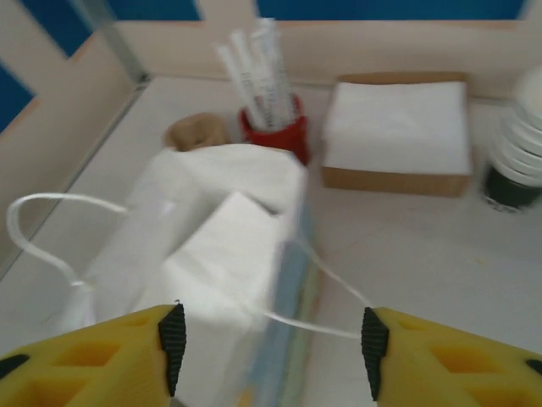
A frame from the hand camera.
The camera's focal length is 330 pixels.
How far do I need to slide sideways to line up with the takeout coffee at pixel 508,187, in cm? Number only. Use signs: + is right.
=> +28.7
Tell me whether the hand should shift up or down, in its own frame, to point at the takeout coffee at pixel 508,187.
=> down
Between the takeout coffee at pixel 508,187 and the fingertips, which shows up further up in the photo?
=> the takeout coffee at pixel 508,187
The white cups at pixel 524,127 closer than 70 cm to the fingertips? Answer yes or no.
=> yes
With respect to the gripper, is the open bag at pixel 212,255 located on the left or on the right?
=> left
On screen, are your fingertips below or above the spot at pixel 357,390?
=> above
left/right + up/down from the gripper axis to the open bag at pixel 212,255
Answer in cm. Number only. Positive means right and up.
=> [-5.6, -11.0]
